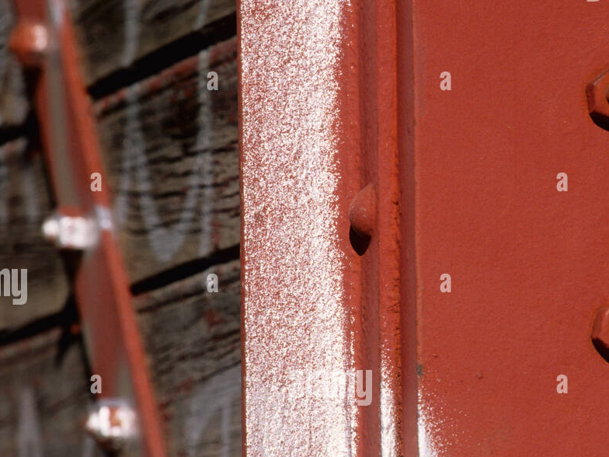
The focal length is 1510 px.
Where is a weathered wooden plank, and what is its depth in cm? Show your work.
Location: (175, 162)
Edges: (160, 270), (190, 58)
Apparent size = sqrt((190 - 160)^2 + (270 - 58)^2) = 214 px
True size: about 13.9 cm
Depth = focal length * true size / apparent size = 1510 * 13.9 / 214 = 98.1 cm
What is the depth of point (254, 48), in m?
0.793
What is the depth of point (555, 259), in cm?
71.5
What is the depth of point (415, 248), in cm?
71.0
